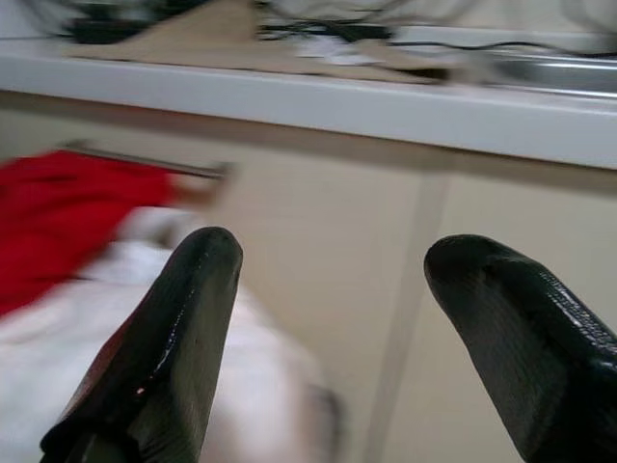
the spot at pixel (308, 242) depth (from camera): 35.4 centimeters
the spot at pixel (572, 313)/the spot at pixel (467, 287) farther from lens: The spot at pixel (467, 287)
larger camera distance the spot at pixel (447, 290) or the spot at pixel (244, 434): The spot at pixel (244, 434)
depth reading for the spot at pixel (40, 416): 16.4 centimeters
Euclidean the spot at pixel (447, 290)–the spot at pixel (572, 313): 3.4 centimeters
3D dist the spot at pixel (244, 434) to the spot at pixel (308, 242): 18.8 centimeters
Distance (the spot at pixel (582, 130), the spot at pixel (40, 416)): 31.3 centimeters
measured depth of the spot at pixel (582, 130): 22.8 centimeters
